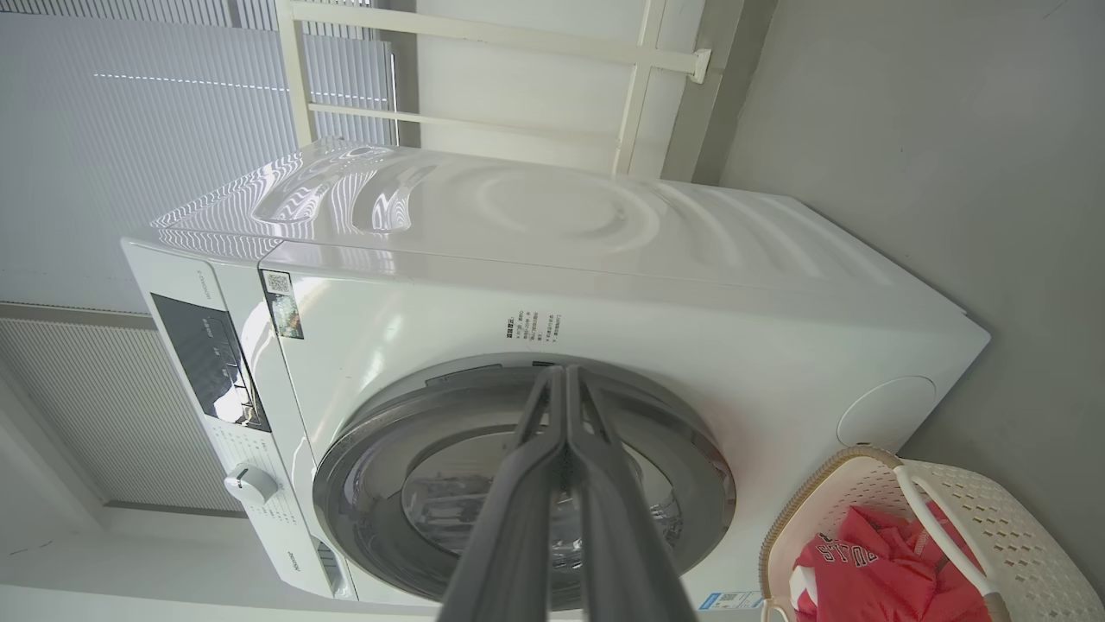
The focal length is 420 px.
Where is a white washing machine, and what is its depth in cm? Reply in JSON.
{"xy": [374, 283], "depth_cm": 36.0}
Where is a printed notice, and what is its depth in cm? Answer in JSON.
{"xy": [531, 326], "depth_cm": 38.0}
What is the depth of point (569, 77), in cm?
117.6
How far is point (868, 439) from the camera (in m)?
0.460
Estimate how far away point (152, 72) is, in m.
1.175
